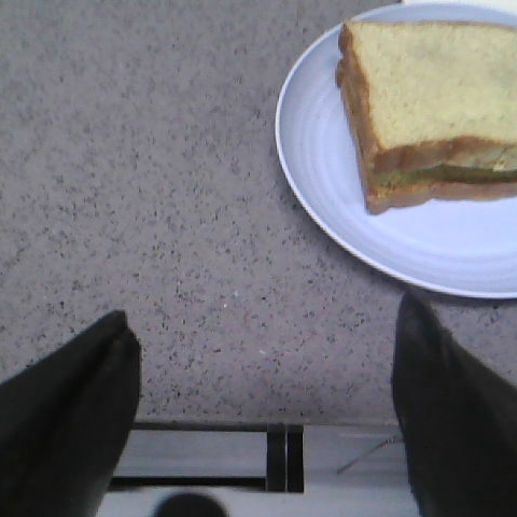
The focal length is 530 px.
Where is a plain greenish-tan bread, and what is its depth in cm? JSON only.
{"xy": [464, 110], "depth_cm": 28.1}
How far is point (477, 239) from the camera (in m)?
0.313
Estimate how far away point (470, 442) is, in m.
0.084
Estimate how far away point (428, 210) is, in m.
0.323
